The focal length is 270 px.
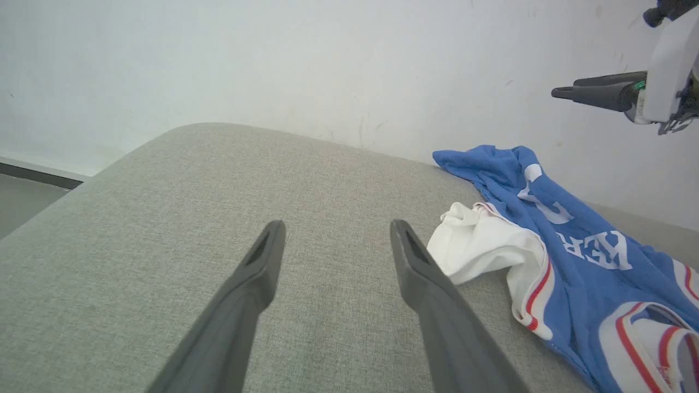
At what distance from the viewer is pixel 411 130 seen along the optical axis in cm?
54.0

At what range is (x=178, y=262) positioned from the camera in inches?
7.67

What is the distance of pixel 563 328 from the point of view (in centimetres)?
18.0

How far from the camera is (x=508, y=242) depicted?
206mm

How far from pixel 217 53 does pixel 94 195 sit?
367mm

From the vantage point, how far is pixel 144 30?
1.567 feet

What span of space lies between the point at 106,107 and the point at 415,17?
2.240ft

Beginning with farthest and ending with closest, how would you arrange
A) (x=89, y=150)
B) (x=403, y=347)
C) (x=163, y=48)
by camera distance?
(x=89, y=150) > (x=163, y=48) > (x=403, y=347)

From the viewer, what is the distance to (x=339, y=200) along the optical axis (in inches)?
11.02

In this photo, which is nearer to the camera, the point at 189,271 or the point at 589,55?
the point at 189,271

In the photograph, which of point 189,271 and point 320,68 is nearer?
point 189,271

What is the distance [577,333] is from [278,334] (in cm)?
20.0

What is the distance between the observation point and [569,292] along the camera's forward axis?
0.660 feet

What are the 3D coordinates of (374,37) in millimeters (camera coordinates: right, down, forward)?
(42, -292, 450)

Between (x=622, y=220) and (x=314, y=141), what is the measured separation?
47.0 cm

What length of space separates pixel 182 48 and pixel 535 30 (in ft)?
2.03

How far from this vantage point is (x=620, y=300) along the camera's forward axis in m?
0.22

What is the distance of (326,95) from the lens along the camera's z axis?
0.52 meters

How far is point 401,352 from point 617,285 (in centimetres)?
22.4

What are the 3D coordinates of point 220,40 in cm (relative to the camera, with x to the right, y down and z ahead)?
(-23.6, -30.9, 47.8)

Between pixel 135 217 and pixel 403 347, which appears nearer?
pixel 403 347

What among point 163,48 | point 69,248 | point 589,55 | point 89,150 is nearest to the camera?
point 69,248

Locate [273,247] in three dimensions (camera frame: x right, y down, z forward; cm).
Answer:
(-2.6, 1.3, 9.1)
